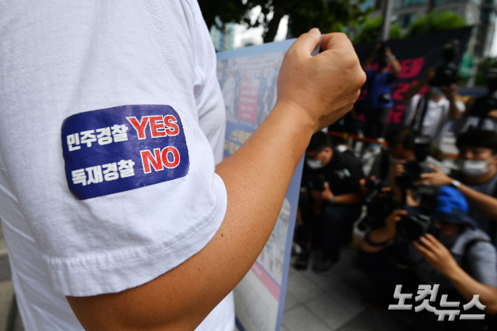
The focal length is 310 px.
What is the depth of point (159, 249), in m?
0.40
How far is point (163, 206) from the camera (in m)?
0.40
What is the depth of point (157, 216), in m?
0.40
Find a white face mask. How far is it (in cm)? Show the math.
Pixel: (474, 167)
Endpoints: (460, 167), (488, 168)
Apparent span = √((488 − 460)² + (168 − 167)²) = 28 px
Physical span ≈ 14.2 cm
Distance from the camera = focal length × physical span / apparent span = 310 × 14.2 / 28 = 157.2 cm
